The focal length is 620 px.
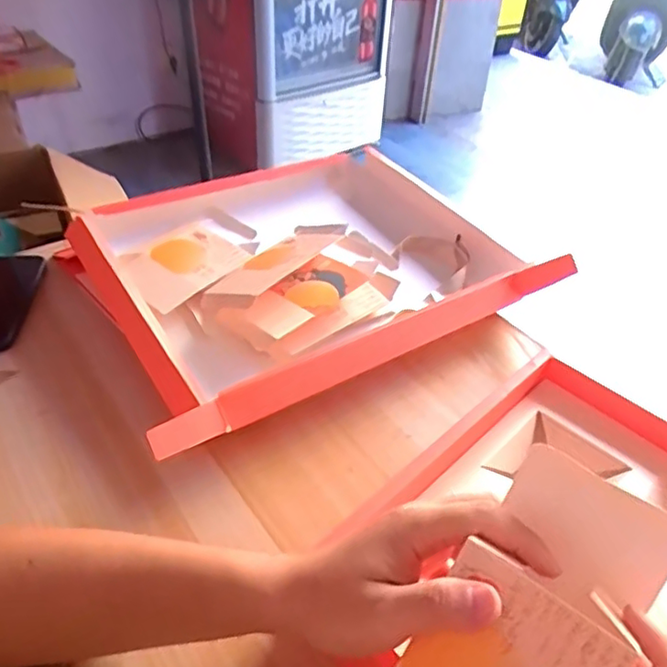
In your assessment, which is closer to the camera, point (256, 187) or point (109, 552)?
point (109, 552)

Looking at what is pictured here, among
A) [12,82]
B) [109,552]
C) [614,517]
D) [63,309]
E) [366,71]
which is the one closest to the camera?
[614,517]

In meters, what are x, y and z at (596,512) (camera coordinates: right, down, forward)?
(0.134, 0.091, 0.314)

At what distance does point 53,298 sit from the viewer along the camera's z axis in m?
0.754

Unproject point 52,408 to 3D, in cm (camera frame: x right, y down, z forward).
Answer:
(-26.5, 7.1, 58.3)

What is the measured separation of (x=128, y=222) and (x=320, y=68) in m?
1.982

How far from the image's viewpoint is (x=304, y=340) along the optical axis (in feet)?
2.033

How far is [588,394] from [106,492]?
432 mm

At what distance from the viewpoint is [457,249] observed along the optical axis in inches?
30.89

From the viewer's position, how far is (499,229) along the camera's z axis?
243.1cm

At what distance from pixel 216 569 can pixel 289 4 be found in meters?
2.423

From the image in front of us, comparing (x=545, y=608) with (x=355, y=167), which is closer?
(x=545, y=608)

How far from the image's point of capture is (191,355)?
639mm

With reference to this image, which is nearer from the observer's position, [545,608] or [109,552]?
[545,608]

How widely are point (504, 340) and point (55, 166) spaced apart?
126.7 centimetres

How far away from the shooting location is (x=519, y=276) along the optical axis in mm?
681

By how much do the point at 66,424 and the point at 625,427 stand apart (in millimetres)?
505

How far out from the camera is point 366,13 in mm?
2518

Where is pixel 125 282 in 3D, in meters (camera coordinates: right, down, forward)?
(-0.219, -0.054, 0.652)

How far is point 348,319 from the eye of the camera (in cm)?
66.4

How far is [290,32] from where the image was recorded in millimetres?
2365

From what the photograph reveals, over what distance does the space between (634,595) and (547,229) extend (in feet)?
7.928

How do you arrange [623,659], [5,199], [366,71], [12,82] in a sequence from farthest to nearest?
[366,71] > [12,82] > [5,199] > [623,659]
